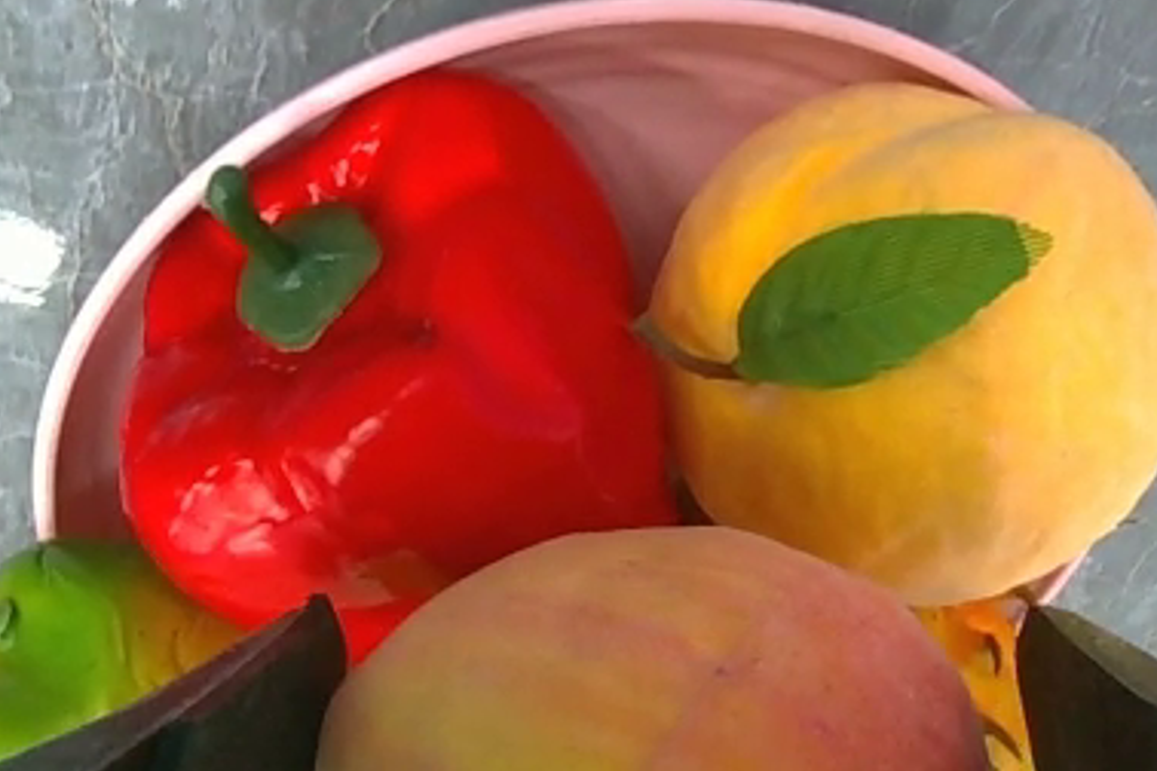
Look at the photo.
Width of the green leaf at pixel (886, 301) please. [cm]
about 1.7 cm
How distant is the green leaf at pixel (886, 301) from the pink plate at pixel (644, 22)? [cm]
about 5.6 cm
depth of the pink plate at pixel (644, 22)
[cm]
about 16.0 cm
